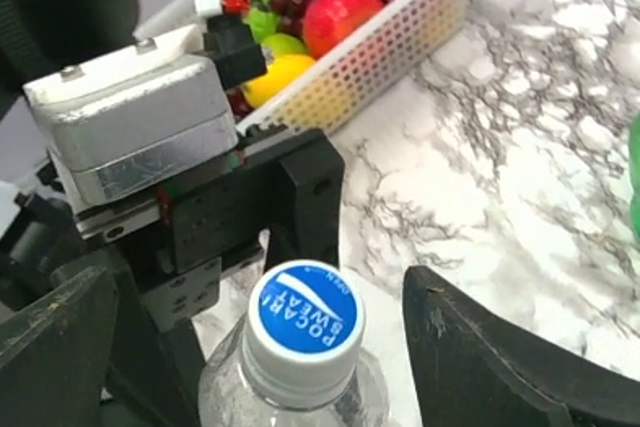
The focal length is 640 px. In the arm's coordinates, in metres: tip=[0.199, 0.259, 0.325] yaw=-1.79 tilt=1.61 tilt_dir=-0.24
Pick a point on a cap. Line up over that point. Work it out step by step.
Cap: pixel (305, 323)
Spot straight below the gripper: (271, 301)
Offset right in the picture ≈ 0.007 m
Offset up in the picture ≈ -0.006 m
Picture right, in the arm's axes = (cos(yaw), sin(yaw)) = (cos(-1.79), sin(-1.79)) = (-0.217, -0.976)
Picture up, in the arm's axes = (-sin(yaw), cos(yaw)) = (0.976, -0.217)
Move = offset right · picture right + offset up · picture up = 0.007 · (-0.217, -0.976) + (-0.006) · (0.976, -0.217) = (-0.007, -0.006) m
Goal = tip + move = (0.199, 0.259) + (-0.007, -0.006) = (0.192, 0.253) m
Distance to move = √((-0.007)² + (-0.006)²) = 0.009 m
Already lined up (within 0.02 m)? 0.009 < 0.02, so yes
